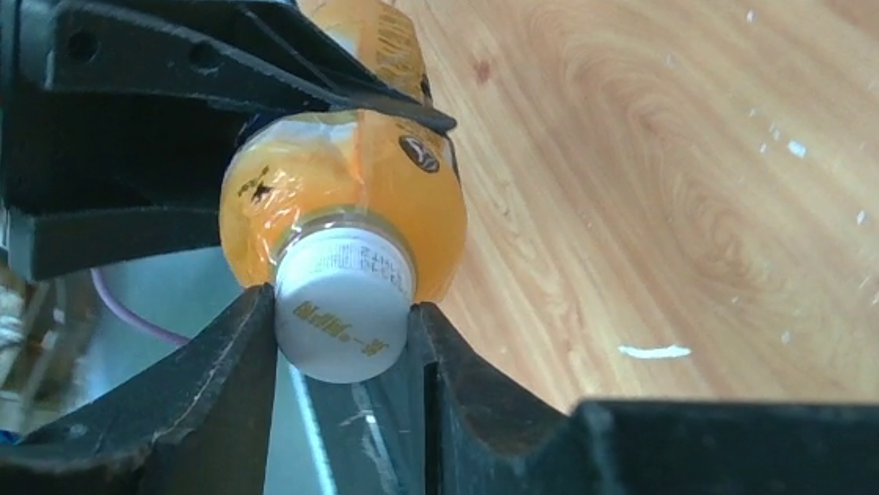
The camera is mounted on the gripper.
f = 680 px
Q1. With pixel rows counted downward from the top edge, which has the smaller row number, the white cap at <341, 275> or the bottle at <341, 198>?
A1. the bottle

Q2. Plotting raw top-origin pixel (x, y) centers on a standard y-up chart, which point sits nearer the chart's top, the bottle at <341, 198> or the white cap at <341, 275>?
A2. the white cap

